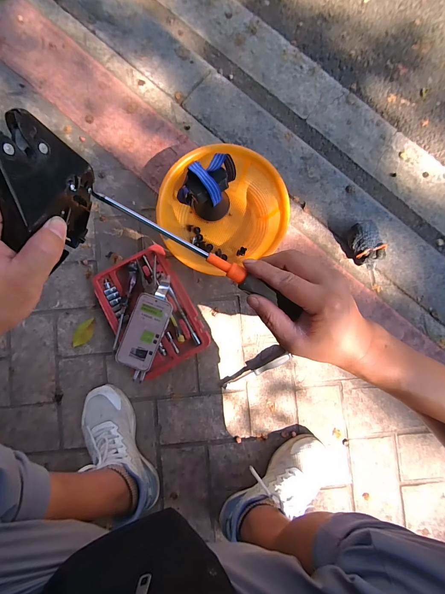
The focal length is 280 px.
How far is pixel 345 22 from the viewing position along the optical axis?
825 millimetres

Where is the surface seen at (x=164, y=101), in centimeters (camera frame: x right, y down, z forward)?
(-14.4, -48.7, 68.6)

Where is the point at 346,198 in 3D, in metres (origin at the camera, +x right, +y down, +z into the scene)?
(0.306, -0.245, 0.681)

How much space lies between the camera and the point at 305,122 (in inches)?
30.89

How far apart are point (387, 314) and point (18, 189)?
717 mm

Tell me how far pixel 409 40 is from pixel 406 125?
0.268m

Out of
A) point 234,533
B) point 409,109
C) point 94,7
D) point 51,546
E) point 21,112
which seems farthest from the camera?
point 409,109

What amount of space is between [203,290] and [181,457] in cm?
38.2

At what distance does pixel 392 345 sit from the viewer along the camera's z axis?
282 mm

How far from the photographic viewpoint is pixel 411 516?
2.077 ft

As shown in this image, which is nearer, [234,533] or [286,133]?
[234,533]

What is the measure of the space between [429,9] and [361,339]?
118.0 centimetres

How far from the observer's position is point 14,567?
10.83 inches

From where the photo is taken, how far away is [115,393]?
598 millimetres

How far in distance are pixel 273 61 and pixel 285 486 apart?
1.098 metres

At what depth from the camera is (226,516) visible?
58.0cm

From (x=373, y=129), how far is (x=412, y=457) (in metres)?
0.866

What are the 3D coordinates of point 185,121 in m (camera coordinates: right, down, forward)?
(-0.091, -0.434, 0.680)

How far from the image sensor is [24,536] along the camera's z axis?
0.295 meters

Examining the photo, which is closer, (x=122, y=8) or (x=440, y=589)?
(x=440, y=589)

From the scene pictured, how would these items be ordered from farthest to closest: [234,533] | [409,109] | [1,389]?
[409,109], [1,389], [234,533]

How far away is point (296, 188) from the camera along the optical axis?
2.232 ft

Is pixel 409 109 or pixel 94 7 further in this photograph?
pixel 409 109
